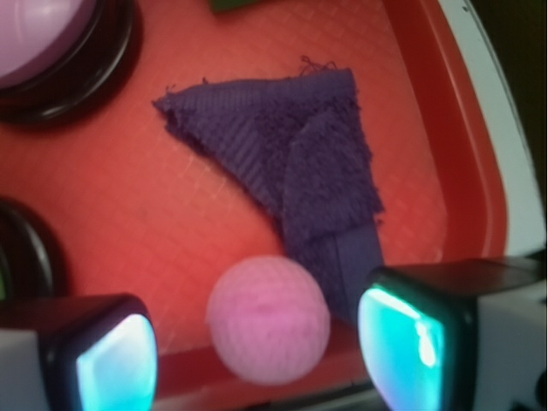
The surface at (277,139) is at a depth of 0.104 m.
The pink ball located at (270,319) lies at roughly 0.079 m from the camera.
The surface at (491,25) sits deeper in the scene than the dark blue cloth located at (300,171), by 0.029 m.
From where the picture was taken, the surface at (126,74) is about 0.119 m away.
The surface at (32,194) sits 0.113 m from the camera.
The surface at (309,339) appears at a camera distance of 0.082 m.
